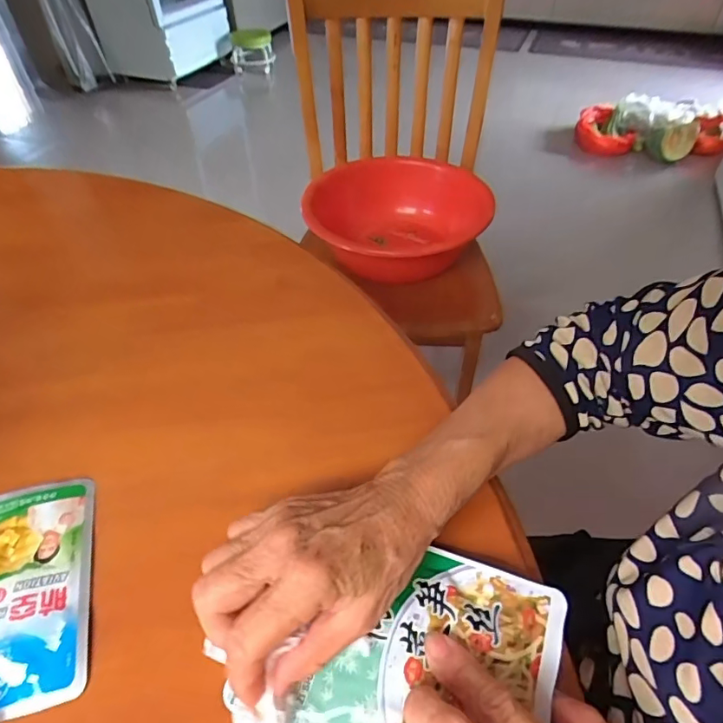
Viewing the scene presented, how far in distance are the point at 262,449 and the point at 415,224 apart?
0.84 m

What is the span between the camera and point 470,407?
0.30 m

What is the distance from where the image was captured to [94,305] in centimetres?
45.3

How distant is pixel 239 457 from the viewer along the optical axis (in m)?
0.34

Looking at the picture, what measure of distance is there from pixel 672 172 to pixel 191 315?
2405mm

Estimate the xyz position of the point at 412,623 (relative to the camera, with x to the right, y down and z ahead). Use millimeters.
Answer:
(27, 138, 260)

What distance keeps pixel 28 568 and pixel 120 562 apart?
0.05 meters

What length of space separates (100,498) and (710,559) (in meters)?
0.34

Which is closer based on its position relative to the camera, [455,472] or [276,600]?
[276,600]

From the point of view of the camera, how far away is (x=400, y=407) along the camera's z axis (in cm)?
37.0

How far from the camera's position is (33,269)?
49.5 cm

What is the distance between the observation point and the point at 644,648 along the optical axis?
0.831ft

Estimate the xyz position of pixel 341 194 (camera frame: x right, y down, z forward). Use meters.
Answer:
(-0.042, -0.340, 1.008)

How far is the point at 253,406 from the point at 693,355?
11.16 inches

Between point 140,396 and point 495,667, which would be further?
point 140,396

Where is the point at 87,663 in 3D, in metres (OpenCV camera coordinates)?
(-0.141, 0.156, 0.255)

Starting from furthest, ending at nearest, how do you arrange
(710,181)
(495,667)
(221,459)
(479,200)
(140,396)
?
(710,181), (479,200), (140,396), (221,459), (495,667)

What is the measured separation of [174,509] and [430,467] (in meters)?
0.17

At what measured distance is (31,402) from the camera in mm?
376

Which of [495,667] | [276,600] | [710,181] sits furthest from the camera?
[710,181]

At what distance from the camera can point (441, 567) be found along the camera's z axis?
0.28 m

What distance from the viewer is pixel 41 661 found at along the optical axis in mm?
253

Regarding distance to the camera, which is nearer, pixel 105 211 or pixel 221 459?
pixel 221 459
